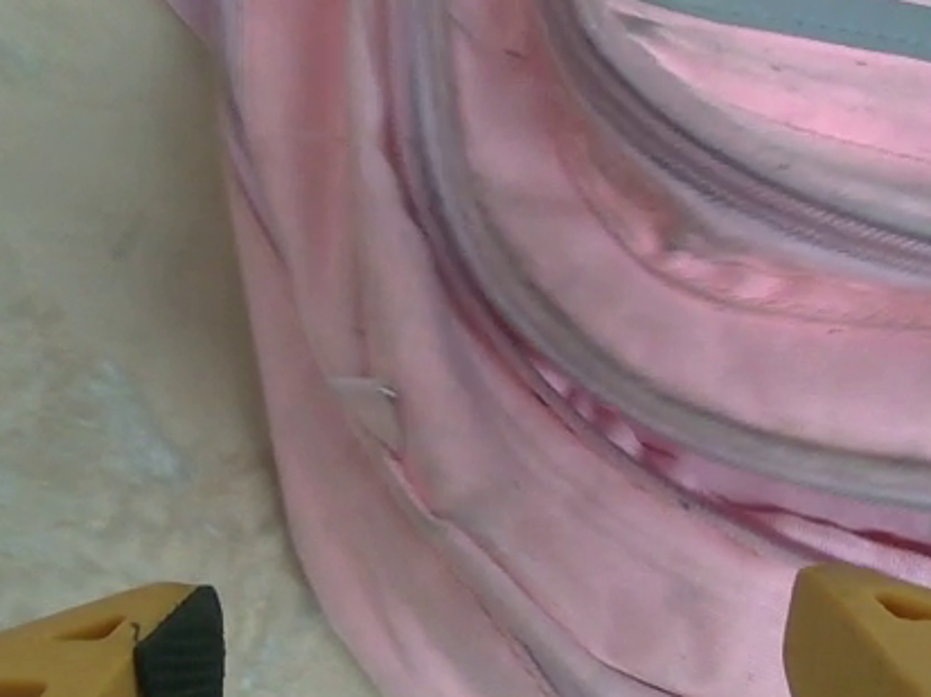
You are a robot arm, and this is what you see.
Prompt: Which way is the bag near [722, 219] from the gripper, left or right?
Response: right

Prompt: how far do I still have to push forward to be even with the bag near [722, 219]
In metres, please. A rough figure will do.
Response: 0.07 m

